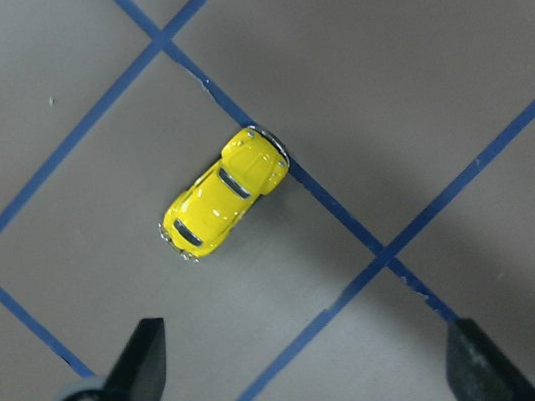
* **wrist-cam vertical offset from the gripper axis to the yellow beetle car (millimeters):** up by 4
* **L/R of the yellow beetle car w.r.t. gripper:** left
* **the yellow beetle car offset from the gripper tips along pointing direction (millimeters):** 148
